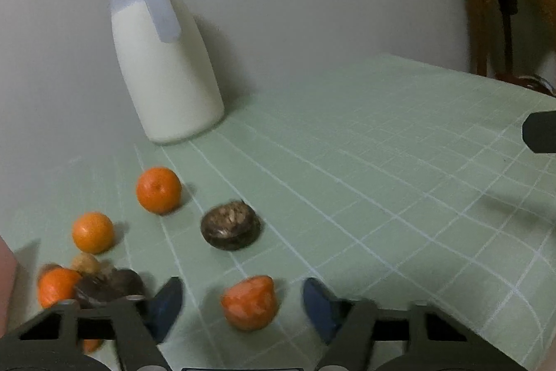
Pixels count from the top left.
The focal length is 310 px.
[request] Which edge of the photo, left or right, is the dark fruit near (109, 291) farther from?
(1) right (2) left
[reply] (1)
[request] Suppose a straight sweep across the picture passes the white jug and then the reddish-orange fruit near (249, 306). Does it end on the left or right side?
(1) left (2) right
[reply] (2)
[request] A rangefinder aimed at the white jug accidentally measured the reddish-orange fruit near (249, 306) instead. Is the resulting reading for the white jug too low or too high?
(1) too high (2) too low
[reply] (2)
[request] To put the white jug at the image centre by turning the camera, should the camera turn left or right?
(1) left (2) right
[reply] (1)
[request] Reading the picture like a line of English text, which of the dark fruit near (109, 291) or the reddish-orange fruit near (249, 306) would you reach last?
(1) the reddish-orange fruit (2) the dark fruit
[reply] (1)
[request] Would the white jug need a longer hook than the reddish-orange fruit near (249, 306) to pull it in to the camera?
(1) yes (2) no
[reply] (1)
